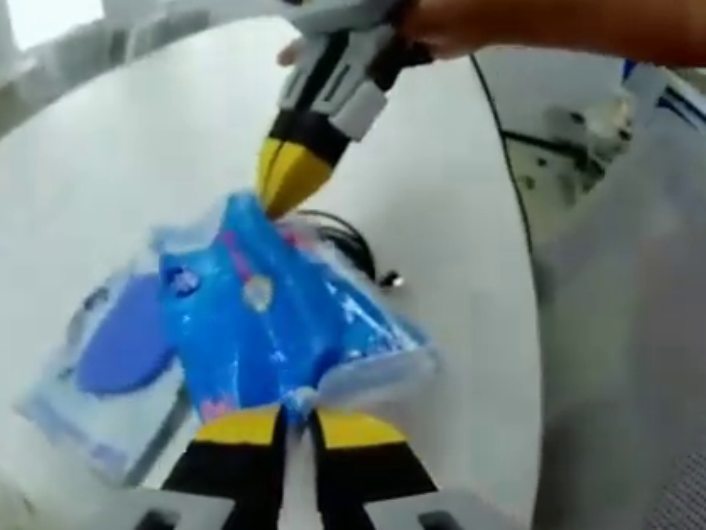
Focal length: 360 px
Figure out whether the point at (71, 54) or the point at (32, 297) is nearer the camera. point at (32, 297)
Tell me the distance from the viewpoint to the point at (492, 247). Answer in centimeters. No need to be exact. 32
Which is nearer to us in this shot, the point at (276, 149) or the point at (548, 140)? point at (276, 149)
